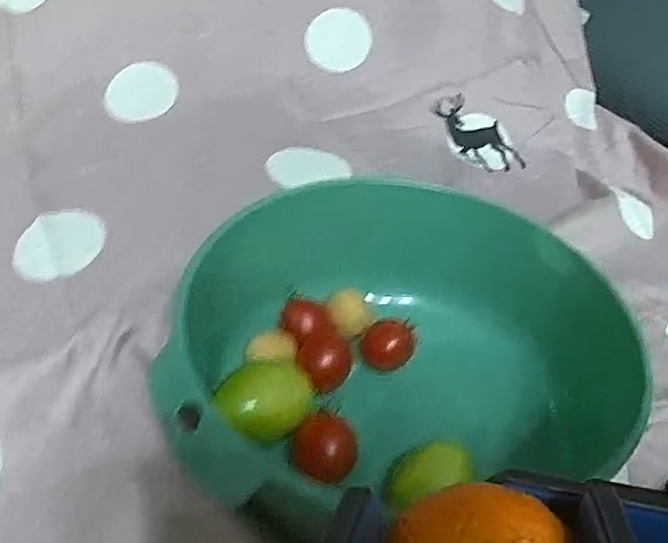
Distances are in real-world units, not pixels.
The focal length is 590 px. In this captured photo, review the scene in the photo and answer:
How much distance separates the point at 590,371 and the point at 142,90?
445 mm

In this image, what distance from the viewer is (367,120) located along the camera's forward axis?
1.821ft

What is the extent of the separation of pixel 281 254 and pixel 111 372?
10.7 cm

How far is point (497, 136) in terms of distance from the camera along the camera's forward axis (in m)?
0.57

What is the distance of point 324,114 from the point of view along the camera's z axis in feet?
1.79

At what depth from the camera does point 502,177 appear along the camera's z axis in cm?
54.0

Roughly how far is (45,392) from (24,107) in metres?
0.33

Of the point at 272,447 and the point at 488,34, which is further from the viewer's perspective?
the point at 488,34

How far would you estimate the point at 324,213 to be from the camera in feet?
1.02

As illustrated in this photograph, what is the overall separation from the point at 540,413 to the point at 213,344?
17.1 cm

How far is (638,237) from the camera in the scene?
1.662 feet

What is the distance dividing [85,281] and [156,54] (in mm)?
274

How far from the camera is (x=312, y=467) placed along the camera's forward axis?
0.794 feet

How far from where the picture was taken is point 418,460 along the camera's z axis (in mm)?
233

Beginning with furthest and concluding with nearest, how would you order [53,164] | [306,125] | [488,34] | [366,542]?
1. [488,34]
2. [306,125]
3. [53,164]
4. [366,542]

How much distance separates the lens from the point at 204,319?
0.26 meters

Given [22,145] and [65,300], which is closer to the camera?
[65,300]

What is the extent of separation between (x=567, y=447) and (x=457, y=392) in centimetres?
6.8

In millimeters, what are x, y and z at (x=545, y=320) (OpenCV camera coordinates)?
(115, 26, 304)

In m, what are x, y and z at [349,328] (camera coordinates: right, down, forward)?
(0.008, 0.031, 0.316)

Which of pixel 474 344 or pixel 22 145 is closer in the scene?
pixel 474 344

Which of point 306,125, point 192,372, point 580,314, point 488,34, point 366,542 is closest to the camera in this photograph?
point 366,542

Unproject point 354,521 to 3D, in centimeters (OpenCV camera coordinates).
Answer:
(0.2, 4.5, 10.0)
